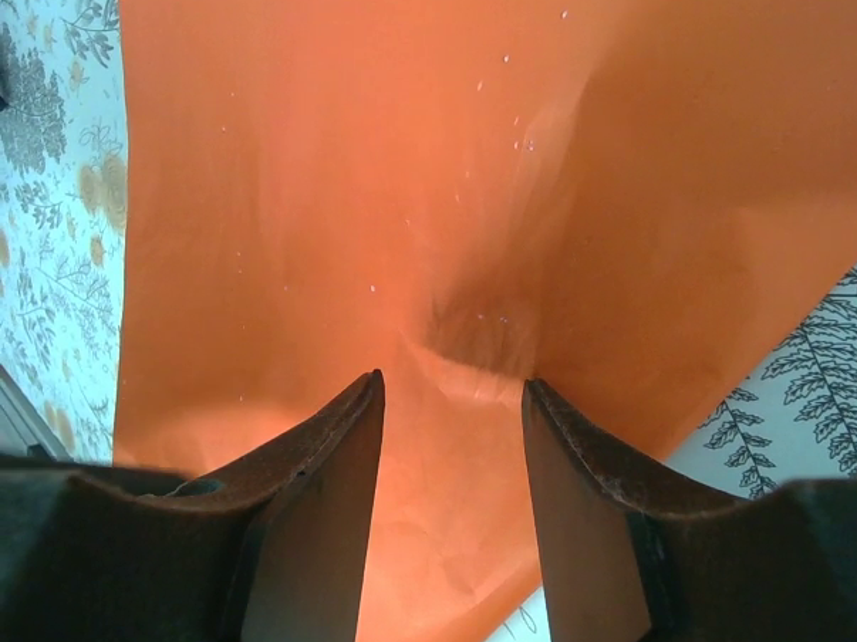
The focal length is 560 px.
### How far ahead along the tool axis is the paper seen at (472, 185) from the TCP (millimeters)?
approximately 40 mm

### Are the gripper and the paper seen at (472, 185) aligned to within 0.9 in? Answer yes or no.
no

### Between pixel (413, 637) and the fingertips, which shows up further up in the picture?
the fingertips

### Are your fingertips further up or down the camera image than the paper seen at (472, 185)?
down

